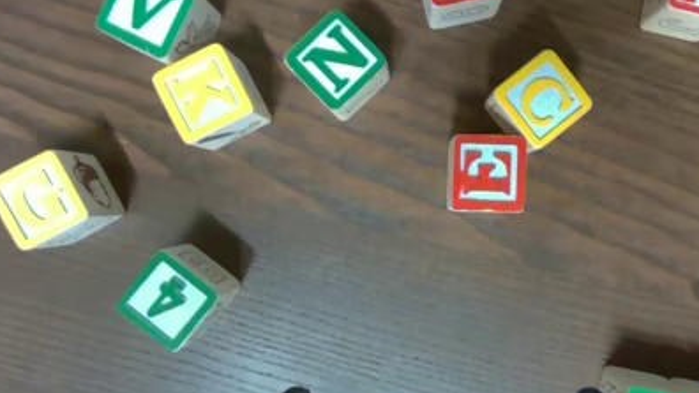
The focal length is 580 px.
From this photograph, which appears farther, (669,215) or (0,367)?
(0,367)

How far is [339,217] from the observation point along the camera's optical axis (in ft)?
0.844

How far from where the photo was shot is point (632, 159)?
0.243 m

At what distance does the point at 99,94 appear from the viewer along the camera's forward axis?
0.269 metres

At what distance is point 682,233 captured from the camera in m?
0.241

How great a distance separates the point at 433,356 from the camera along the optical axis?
0.828 feet

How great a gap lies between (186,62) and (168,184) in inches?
2.30

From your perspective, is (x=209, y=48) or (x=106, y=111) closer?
(x=209, y=48)

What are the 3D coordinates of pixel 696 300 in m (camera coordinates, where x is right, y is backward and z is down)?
(0.158, -0.240, 0.047)

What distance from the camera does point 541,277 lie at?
24.7 cm

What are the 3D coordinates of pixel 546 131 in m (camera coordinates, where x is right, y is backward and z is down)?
(0.078, -0.219, -0.026)

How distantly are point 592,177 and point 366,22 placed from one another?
0.399 feet

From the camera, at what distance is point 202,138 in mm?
236

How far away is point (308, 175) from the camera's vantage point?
25.9 centimetres

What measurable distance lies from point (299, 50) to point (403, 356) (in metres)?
0.137

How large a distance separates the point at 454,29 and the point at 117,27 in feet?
0.443

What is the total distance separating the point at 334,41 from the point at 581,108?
3.94 inches

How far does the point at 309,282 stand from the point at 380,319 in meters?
0.035

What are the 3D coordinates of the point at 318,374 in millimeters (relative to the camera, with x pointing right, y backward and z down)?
(-13, -258, 80)

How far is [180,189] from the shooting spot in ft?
0.869

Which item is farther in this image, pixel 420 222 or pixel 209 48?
pixel 420 222
